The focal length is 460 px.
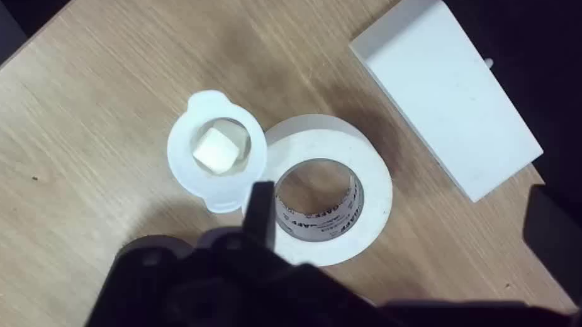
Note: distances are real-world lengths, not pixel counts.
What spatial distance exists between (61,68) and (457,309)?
397mm

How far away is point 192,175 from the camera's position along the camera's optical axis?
0.375 meters

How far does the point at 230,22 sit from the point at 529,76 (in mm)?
1126

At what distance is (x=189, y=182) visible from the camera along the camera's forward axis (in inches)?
14.68

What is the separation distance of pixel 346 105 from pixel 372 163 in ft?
0.217

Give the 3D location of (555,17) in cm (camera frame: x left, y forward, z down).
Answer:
(-71.7, 119.6, -39.6)

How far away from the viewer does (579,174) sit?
1374mm

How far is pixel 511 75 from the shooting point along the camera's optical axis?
124.6cm

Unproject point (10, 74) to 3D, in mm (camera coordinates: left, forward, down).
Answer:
(235, 400, -75)

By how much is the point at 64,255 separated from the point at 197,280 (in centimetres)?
41.0

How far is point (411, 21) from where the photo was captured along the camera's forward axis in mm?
351

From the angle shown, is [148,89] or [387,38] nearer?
[387,38]

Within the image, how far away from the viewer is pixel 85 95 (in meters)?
0.411

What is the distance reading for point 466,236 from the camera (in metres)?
0.491

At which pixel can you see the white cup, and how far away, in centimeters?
[183,158], 37.1 centimeters

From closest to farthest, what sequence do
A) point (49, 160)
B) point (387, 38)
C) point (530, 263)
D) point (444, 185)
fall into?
1. point (387, 38)
2. point (49, 160)
3. point (444, 185)
4. point (530, 263)

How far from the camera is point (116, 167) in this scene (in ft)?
1.435

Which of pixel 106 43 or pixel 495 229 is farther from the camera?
pixel 495 229
